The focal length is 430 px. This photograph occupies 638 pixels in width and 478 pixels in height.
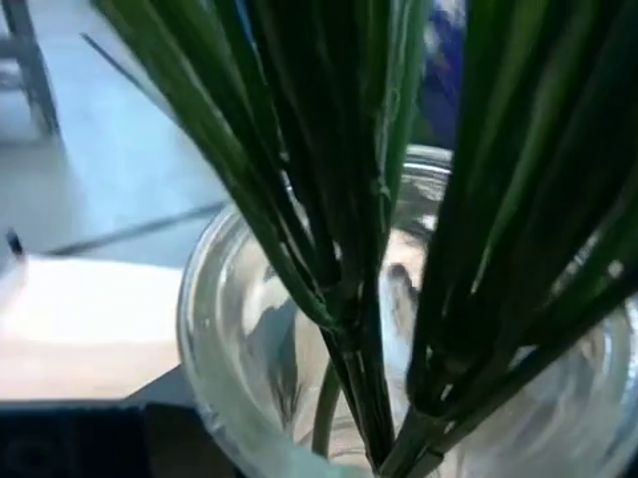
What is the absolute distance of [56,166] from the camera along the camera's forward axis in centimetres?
245.5

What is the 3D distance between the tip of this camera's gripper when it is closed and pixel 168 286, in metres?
0.375

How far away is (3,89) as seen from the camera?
2728 mm

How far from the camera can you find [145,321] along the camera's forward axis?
1.320ft

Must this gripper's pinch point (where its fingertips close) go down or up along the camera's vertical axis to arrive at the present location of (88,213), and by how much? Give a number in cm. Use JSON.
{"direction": "up", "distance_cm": 14.8}

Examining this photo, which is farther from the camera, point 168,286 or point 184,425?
point 168,286

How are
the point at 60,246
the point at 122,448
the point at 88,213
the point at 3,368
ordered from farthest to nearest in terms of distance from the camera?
the point at 88,213, the point at 60,246, the point at 3,368, the point at 122,448

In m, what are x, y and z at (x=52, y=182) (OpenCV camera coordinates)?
(-1.428, -0.303, 2.327)

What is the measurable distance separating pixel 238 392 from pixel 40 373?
0.363 metres

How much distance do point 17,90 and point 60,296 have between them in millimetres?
3296

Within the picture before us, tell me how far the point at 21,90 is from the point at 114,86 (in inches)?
28.16

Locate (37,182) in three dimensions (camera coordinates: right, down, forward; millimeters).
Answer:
(-1496, -301, 2311)

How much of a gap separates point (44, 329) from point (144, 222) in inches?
74.18

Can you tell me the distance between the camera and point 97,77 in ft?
11.867

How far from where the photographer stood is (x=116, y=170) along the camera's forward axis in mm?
2500

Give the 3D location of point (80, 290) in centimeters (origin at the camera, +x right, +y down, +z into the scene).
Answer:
(-23.4, 5.0, 42.6)

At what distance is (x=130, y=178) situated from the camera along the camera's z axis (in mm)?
2453

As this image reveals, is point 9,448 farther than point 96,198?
No

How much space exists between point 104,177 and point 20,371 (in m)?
2.341

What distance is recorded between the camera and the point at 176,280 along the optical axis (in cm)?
45.2

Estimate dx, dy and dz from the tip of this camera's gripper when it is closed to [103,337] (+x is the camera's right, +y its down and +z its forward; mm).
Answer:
(-203, 68, 273)

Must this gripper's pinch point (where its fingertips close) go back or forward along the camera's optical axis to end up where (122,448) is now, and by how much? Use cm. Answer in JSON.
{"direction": "back", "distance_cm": 7.3}

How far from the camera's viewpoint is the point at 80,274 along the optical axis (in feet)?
1.460

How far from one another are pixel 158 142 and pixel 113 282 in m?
2.634

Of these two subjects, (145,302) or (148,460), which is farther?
(145,302)

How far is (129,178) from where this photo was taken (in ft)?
8.039

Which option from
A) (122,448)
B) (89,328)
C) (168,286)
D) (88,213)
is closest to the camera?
(122,448)
